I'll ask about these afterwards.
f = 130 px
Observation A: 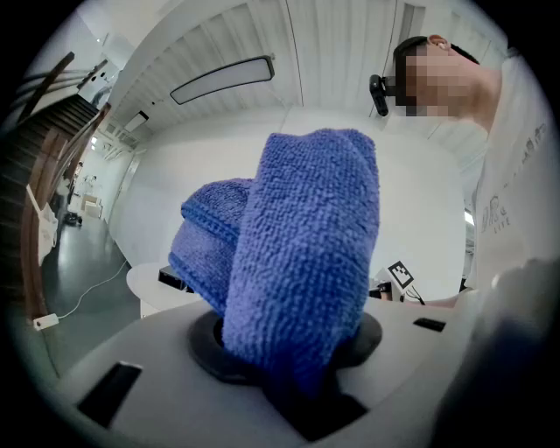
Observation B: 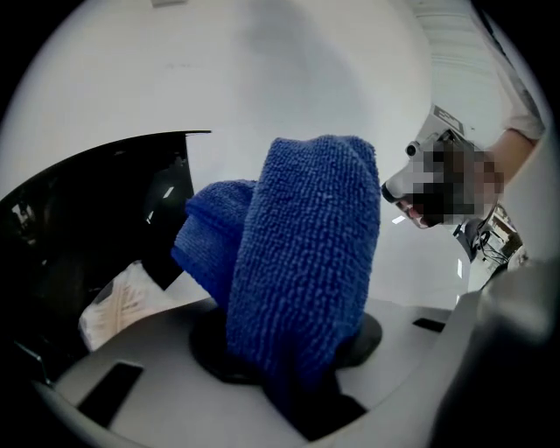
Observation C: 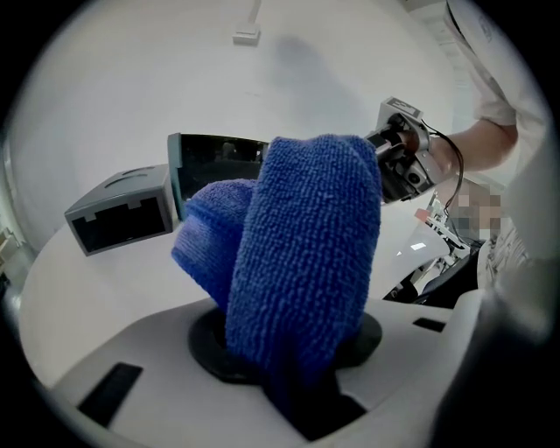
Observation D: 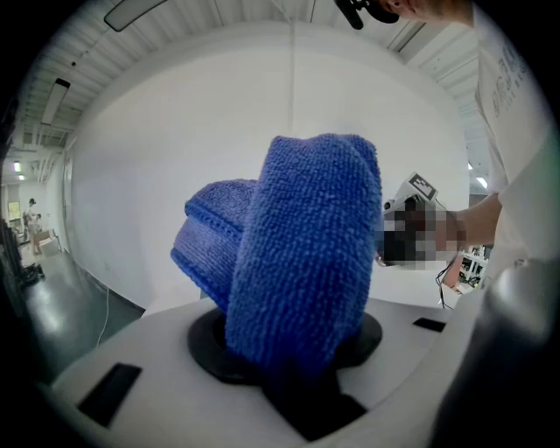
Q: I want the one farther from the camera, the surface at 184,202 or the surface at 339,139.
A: The surface at 184,202.
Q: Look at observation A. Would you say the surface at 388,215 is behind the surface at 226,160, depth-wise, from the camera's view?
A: No.
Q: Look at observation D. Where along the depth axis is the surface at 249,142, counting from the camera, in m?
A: 0.544 metres.
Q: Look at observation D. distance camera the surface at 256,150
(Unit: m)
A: 0.552 metres.
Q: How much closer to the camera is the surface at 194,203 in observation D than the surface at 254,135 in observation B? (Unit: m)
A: 0.229 metres.
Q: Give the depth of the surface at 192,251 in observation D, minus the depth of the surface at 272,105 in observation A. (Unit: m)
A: -1.142 metres.
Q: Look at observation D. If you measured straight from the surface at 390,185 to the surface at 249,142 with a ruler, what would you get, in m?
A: 0.699 metres.
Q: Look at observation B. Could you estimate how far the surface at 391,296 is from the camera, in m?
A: 0.382 metres.
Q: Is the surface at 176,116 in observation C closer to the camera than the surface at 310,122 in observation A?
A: Yes.
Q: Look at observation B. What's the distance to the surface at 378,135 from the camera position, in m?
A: 0.367 metres.
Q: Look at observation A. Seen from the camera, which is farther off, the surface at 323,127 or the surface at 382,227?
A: The surface at 323,127.
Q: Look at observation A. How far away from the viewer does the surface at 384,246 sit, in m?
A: 0.704 metres.
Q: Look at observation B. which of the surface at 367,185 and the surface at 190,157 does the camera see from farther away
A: The surface at 190,157.
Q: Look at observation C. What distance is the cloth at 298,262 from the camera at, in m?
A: 0.048 metres.
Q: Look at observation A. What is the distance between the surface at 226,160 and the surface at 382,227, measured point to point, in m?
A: 1.403 metres.
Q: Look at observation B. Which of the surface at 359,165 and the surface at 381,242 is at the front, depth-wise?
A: The surface at 359,165.
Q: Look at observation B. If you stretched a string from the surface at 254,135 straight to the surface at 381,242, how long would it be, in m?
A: 0.507 metres.
